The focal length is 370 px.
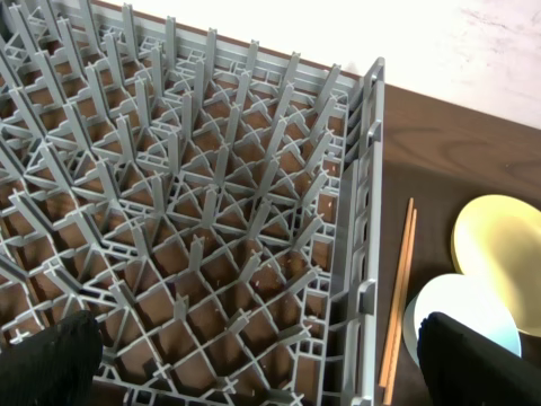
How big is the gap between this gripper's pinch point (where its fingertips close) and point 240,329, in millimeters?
273

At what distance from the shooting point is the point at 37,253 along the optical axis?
364 millimetres

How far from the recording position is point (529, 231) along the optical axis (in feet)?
1.66

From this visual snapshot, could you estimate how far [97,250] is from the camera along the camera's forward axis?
369 millimetres

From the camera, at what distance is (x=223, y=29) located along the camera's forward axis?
0.55 m

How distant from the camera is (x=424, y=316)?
39.8 centimetres

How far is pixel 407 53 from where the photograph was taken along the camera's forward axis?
1.790ft

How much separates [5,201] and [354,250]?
0.38 m

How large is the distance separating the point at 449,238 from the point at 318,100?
0.25 metres

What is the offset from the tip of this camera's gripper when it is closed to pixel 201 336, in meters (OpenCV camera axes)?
(-0.064, 0.098, 0.264)

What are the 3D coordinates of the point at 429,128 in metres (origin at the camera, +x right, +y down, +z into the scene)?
(0.246, -0.116, 0.576)

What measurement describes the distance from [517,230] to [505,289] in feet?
0.30

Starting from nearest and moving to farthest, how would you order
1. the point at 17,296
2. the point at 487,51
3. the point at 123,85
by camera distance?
the point at 17,296 → the point at 123,85 → the point at 487,51

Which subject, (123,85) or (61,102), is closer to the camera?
(61,102)

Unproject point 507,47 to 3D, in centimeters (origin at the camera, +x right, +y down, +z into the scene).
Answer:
(32.7, -21.4, 51.5)

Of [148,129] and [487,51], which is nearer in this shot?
[148,129]

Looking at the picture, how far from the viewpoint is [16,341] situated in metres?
0.32

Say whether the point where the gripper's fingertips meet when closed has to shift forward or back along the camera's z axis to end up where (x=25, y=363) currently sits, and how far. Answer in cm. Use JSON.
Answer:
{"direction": "back", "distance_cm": 2.6}

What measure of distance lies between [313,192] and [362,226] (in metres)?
0.07

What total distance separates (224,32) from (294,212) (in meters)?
0.31

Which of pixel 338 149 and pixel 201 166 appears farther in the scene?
pixel 338 149

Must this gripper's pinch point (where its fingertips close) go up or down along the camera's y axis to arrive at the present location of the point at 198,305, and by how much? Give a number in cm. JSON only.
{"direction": "down", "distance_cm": 6.9}

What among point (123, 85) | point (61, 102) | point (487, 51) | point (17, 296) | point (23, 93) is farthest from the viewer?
point (487, 51)

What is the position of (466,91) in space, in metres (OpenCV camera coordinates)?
(0.308, -0.175, 0.587)

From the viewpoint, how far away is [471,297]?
0.41m

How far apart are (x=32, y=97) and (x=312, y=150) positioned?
1.173ft

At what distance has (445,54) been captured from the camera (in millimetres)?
539
